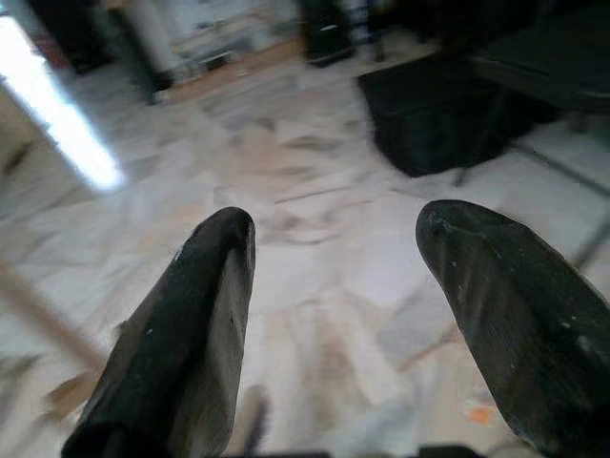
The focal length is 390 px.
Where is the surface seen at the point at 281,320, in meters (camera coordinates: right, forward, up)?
(-0.061, 0.987, -0.245)

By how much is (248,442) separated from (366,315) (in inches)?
14.81

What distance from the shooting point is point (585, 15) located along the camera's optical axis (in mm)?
855

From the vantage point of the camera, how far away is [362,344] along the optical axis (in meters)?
0.878

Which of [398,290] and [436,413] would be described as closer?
[436,413]

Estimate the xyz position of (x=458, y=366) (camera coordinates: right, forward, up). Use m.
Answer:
(0.313, 0.783, -0.290)

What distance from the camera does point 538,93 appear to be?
2.533 ft

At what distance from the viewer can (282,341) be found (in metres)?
0.939

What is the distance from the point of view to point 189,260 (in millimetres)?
70

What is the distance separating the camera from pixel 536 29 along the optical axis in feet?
2.861

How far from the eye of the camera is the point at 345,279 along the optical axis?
3.357 ft

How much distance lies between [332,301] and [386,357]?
202mm

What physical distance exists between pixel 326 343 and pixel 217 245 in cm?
87.7

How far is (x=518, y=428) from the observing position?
7.1 centimetres

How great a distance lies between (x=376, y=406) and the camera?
782mm

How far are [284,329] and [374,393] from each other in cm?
26.9

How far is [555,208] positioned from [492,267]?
3.585 feet

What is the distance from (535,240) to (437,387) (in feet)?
2.633

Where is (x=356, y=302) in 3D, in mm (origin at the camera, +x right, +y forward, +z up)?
(128, 958, -196)

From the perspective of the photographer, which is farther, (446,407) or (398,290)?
(398,290)
